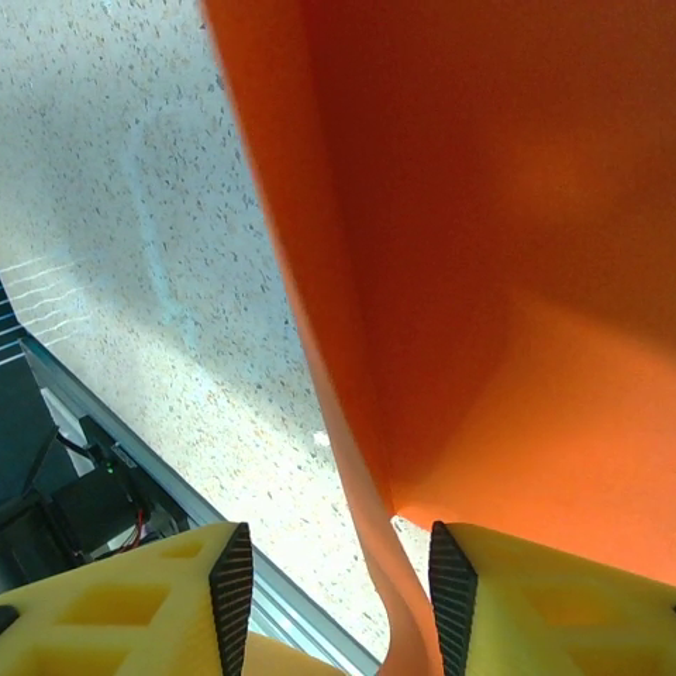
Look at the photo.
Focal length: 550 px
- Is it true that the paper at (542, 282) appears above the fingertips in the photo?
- Yes.
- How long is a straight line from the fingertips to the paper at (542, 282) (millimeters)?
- 68 mm, roughly.
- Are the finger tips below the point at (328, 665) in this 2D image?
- No.
